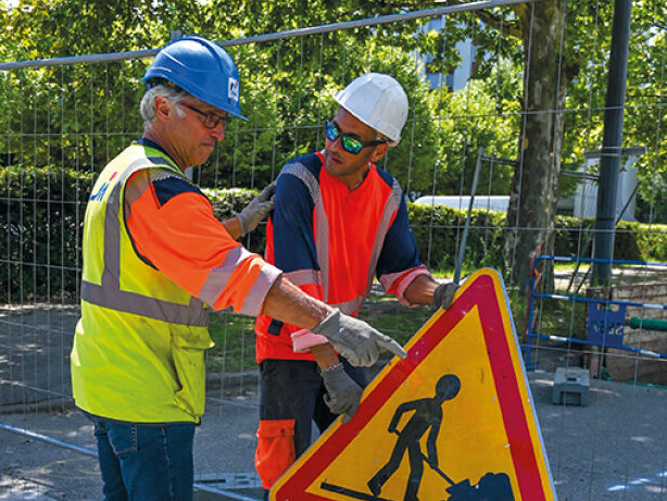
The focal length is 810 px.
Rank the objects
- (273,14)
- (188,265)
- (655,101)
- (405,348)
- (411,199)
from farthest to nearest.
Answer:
(273,14), (411,199), (655,101), (405,348), (188,265)

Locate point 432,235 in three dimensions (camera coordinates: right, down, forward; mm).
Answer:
(510, -77, 4184)

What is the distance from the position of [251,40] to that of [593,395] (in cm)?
567

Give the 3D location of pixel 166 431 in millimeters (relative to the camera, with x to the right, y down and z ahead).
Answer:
(-516, 562, 2495)

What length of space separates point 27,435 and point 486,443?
362 centimetres

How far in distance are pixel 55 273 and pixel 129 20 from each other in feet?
27.1

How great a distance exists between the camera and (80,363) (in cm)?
259

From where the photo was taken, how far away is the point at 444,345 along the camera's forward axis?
2682 mm

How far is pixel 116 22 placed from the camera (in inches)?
521

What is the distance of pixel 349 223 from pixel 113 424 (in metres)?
1.22

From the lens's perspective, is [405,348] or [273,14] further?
[273,14]

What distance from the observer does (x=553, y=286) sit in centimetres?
644

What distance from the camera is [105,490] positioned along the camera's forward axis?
2671 mm

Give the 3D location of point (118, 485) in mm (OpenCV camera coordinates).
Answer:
(-708, 774, 2653)

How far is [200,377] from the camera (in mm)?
2632

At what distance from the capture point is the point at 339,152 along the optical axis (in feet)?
10.0

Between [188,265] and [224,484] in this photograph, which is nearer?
[188,265]

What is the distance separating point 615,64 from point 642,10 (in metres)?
1.24

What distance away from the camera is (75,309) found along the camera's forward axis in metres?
6.17

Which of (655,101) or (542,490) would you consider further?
(655,101)

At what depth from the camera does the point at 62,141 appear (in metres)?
5.19

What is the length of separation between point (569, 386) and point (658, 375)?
8.09 feet

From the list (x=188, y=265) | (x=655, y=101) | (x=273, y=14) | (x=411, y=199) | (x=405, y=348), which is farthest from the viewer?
(x=273, y=14)
